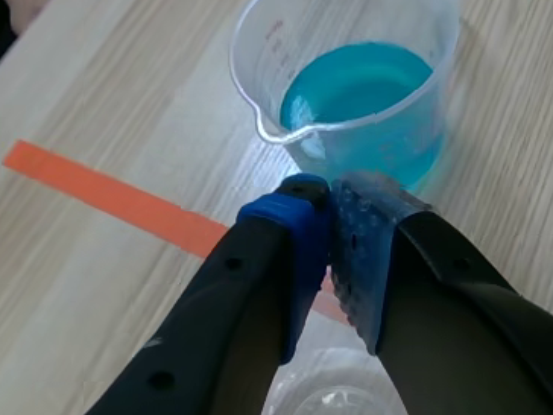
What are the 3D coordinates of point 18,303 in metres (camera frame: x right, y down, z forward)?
(-0.141, 0.052, 0.331)

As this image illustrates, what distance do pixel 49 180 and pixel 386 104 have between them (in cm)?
20.8

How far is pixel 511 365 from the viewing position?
0.071m

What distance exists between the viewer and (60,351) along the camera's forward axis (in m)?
0.311

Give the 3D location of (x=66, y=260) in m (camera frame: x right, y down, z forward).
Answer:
(-0.117, 0.029, 0.335)

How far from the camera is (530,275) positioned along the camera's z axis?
26.2 centimetres

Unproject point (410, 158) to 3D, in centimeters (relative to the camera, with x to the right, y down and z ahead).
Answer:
(6.0, -2.2, 26.5)

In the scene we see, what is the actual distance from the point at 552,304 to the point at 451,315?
19.6 centimetres

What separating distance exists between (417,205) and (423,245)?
1.4 centimetres

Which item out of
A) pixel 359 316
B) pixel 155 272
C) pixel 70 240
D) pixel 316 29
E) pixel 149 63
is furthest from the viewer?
pixel 149 63

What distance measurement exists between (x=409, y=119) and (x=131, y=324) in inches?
6.83

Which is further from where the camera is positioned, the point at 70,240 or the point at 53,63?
the point at 53,63

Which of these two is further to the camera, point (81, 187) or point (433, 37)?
point (81, 187)

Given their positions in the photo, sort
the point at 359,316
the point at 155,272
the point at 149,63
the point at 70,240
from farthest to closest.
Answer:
the point at 149,63 > the point at 70,240 > the point at 155,272 > the point at 359,316

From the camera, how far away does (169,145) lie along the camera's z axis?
35.1cm

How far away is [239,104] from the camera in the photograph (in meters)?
0.351

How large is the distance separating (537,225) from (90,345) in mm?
225

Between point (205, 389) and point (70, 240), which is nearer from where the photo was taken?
point (205, 389)

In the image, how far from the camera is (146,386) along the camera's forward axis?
0.067m

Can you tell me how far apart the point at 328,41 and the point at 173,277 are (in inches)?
5.69

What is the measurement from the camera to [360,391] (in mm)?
261

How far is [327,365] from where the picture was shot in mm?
270

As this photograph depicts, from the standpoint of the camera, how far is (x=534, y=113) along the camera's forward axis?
296 mm
